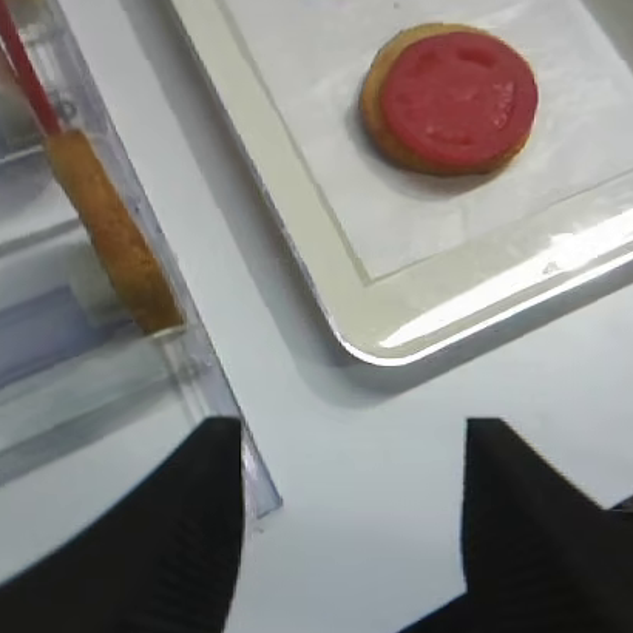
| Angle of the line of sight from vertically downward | 20 deg |
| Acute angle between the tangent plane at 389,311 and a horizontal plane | 0 deg |
